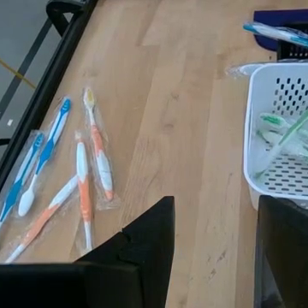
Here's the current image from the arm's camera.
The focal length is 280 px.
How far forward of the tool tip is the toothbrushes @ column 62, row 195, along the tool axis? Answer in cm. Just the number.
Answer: 20.9
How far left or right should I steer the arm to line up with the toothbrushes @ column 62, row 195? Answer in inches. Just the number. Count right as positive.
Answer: -6.6
